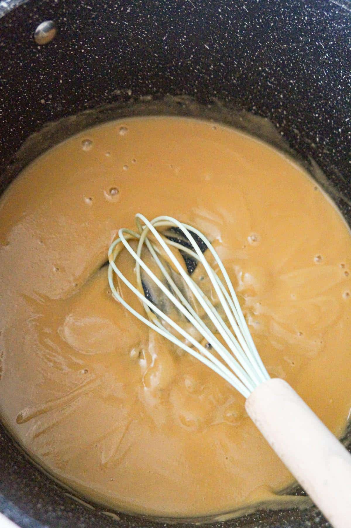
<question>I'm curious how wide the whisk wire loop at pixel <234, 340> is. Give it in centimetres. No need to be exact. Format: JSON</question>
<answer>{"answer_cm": 5}</answer>
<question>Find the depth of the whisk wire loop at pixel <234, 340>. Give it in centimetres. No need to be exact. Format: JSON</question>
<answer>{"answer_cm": 42}</answer>
